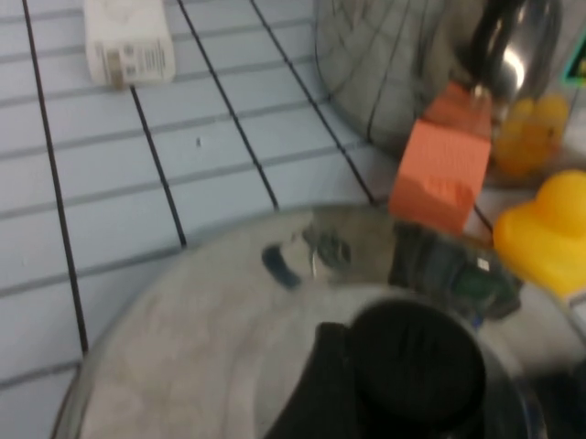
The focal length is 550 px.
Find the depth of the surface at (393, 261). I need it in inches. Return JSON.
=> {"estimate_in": 9.1}
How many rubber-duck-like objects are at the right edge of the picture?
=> Just one
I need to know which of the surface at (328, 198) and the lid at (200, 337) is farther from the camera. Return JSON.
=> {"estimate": "surface at (328, 198)"}
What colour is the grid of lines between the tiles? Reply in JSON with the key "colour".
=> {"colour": "black"}
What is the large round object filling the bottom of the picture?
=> It is a shiny metal pot lid with a dark knob.
